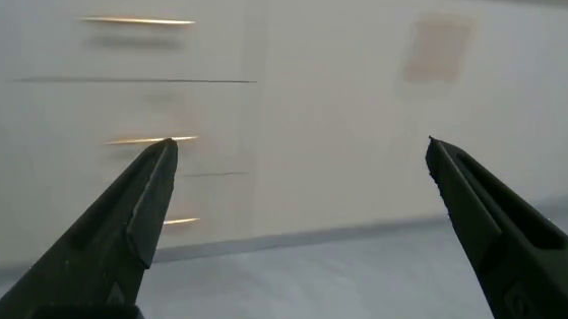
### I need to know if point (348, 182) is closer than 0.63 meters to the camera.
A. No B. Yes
A

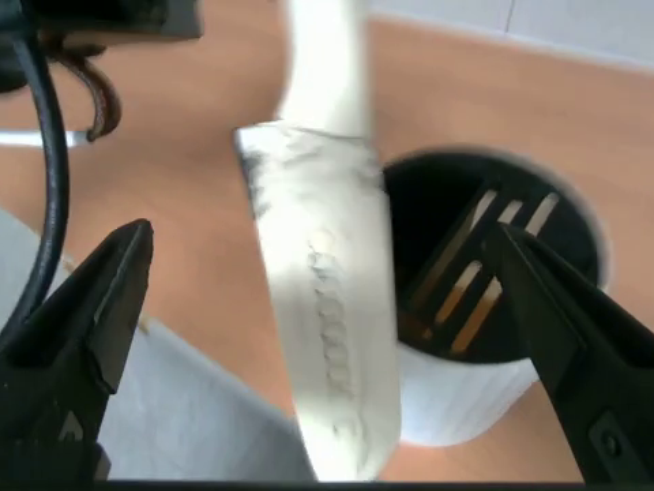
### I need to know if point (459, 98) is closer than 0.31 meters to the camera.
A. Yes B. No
B

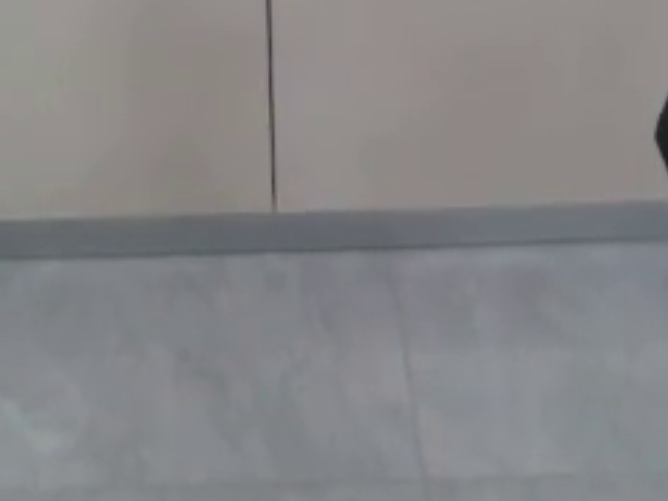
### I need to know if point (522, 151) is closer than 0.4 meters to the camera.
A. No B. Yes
A

